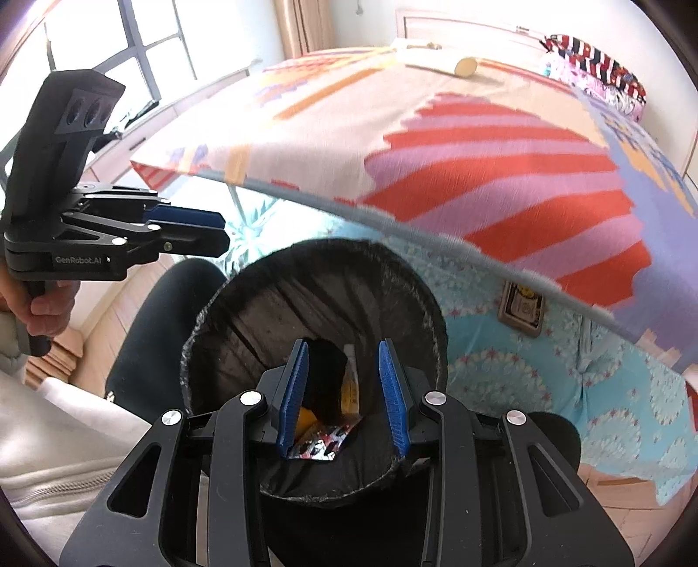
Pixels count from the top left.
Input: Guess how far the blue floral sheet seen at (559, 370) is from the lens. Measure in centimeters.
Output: Roughly 28.4 cm from the viewpoint.
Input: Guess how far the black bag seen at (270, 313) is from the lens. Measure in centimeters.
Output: Roughly 28.6 cm from the viewpoint.
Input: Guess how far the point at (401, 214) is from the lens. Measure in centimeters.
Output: Roughly 14.5 cm from the viewpoint.
